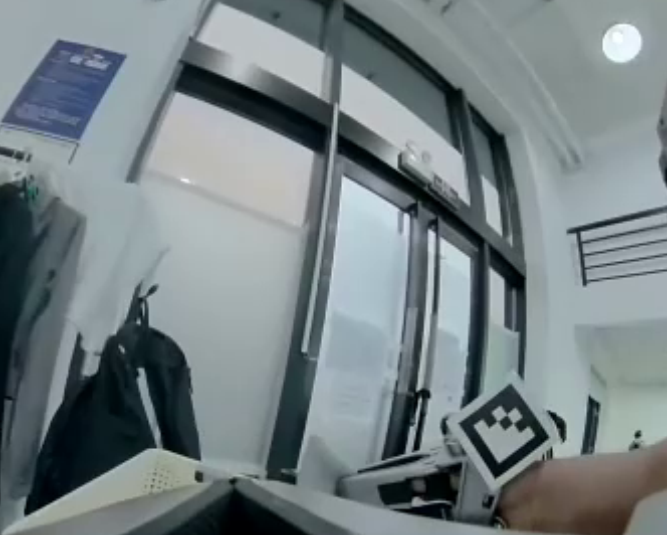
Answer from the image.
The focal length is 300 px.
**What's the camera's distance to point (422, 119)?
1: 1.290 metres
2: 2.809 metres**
2: 2.809 metres

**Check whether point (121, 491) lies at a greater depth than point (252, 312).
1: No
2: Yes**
1: No

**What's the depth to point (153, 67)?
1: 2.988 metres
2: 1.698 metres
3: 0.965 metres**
3: 0.965 metres

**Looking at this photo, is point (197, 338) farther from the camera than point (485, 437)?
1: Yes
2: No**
1: Yes

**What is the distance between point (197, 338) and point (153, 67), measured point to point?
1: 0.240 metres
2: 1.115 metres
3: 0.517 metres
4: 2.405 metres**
2: 1.115 metres

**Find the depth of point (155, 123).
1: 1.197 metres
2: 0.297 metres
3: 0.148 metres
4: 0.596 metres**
1: 1.197 metres

